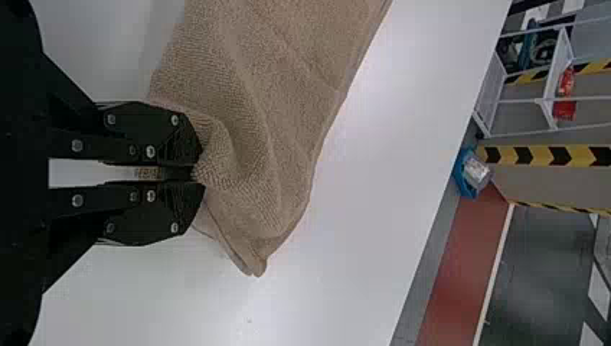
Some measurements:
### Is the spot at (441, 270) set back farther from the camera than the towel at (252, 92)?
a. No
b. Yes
b

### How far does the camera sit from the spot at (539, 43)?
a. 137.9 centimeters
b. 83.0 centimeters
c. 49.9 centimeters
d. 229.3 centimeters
d

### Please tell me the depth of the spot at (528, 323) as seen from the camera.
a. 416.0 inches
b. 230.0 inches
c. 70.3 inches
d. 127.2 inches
d

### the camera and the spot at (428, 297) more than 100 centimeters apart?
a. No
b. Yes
b

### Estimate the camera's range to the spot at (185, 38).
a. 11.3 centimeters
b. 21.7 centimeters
b

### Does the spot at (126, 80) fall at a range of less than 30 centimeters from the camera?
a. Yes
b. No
a

